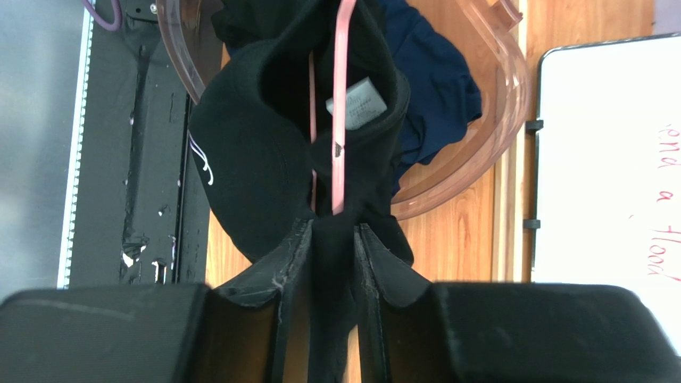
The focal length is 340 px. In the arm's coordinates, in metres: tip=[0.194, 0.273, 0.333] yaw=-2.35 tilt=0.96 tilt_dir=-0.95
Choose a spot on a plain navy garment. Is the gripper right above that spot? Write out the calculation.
Plain navy garment: at (432, 80)
Where the gripper would land: (334, 229)
Offset right in the image ≈ 0.196 m
Offset up in the image ≈ 0.184 m
Image right, in the arm's axes = (cos(yaw), sin(yaw)) = (cos(-2.35), sin(-2.35)) = (-0.703, -0.711)
Image up, in the arm's axes = (-sin(yaw), cos(yaw)) = (0.711, -0.703)
Move = offset right · image right + offset up · image up = 0.196 · (-0.703, -0.711) + 0.184 · (0.711, -0.703) = (-0.007, -0.269) m
New position = tip + move = (0.194, 0.273) + (-0.007, -0.269) = (0.187, 0.004) m
Length of the move = √((-0.007)² + (-0.269)²) = 0.269 m
Lined up (within 0.02 m)? 0.269 ≥ 0.02, so no
